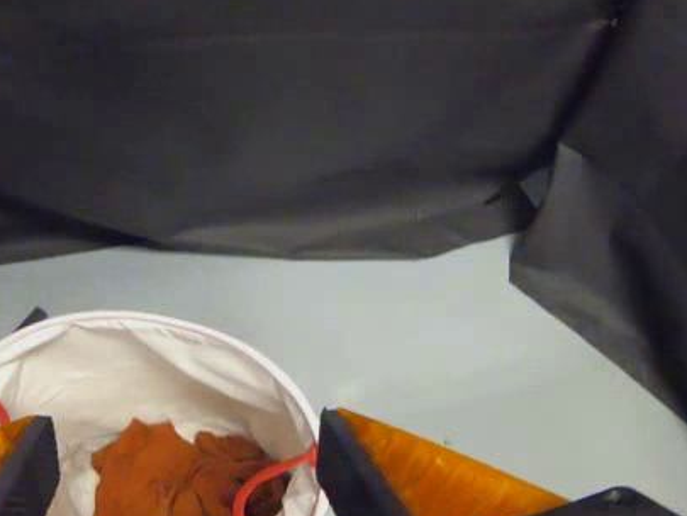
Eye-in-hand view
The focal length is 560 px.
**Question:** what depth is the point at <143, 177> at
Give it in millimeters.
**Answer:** About 819 mm

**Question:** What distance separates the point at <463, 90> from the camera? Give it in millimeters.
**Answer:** About 847 mm

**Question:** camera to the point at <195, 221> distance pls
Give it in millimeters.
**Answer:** About 976 mm

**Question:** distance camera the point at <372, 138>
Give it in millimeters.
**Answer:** About 886 mm

